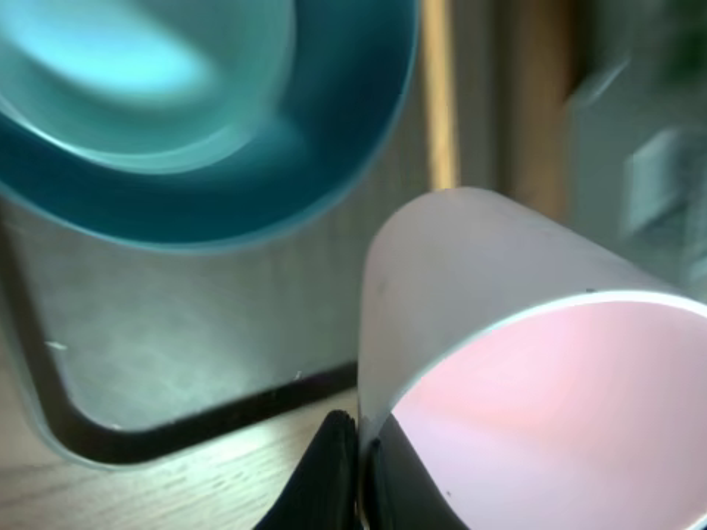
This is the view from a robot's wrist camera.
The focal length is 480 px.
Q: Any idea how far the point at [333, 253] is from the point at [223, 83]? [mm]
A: 109
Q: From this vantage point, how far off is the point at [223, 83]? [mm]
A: 229
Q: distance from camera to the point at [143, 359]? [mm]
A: 250
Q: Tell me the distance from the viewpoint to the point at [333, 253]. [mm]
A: 281
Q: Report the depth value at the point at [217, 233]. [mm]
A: 202
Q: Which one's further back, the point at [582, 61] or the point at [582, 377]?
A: point at [582, 61]
